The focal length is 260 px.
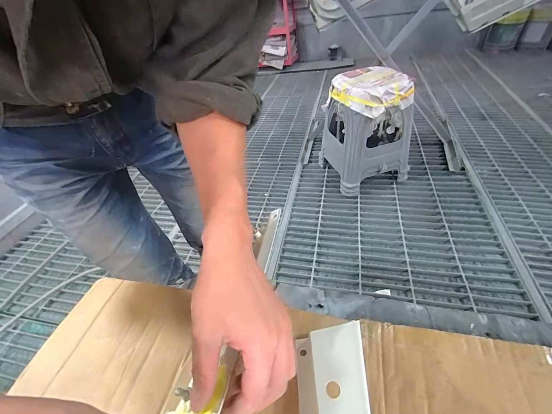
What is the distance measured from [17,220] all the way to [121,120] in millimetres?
1550

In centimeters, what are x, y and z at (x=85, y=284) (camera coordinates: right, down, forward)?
(-86.5, 35.2, 116.7)

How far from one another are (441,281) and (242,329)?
1.032 metres

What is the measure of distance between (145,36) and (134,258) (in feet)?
1.460

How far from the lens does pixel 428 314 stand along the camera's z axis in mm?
290

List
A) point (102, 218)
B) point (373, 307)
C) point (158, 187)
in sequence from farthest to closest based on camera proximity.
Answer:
point (158, 187)
point (102, 218)
point (373, 307)

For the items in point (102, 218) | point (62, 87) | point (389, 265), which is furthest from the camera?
point (389, 265)

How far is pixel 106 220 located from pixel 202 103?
1.172 ft

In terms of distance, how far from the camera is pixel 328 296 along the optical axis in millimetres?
320

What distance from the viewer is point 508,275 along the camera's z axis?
0.938 metres

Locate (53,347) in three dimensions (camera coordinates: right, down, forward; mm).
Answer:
(-256, 162, 296)

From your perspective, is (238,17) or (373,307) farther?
(373,307)

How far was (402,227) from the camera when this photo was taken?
45.81 inches

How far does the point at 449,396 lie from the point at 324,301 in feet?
0.456

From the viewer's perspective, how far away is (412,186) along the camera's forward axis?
1.420 m

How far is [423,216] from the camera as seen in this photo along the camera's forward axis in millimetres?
1237

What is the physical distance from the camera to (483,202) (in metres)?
1.200

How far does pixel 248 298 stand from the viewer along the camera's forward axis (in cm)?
19.7

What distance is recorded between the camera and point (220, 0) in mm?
216

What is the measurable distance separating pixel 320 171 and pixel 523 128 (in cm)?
140.0

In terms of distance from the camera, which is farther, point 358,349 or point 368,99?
point 368,99

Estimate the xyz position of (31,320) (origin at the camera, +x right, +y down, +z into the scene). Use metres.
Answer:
(-0.985, 0.459, 1.036)
